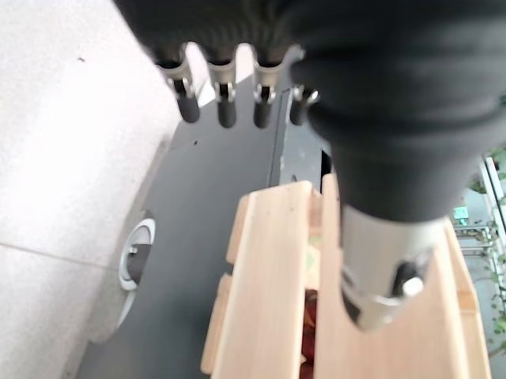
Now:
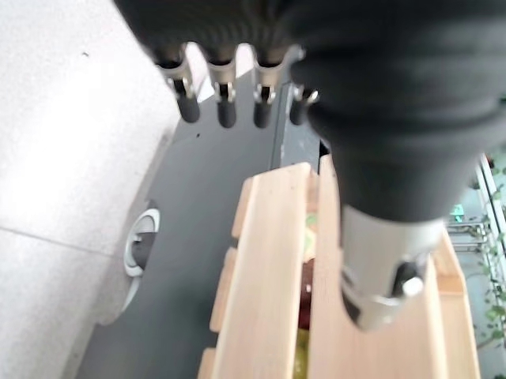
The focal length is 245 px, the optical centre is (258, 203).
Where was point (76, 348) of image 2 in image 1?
[69, 365]
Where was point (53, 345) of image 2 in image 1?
[45, 362]
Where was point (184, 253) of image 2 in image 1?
[179, 270]
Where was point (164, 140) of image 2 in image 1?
[162, 146]
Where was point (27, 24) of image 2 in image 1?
[20, 29]
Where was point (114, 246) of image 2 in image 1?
[109, 258]
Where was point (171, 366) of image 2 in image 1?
out of view
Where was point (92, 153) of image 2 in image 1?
[88, 161]
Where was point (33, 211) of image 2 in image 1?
[25, 222]
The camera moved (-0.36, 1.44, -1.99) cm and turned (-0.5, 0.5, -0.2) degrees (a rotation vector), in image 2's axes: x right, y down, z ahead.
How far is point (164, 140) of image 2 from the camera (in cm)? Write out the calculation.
Match in image 1: (162, 146)
Lens distortion: small
With the camera's turn undone = (162, 146) rotated by (0.5, -0.5, 0.2) degrees = (160, 143)
Parallax in x = 160 - 164 = -4 px, too small to triangulate
Depth by eye: about 70.8 cm
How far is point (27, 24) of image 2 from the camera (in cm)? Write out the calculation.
Match in image 1: (20, 29)
Lens distortion: too large to triangulate
Depth by eye: about 48.6 cm
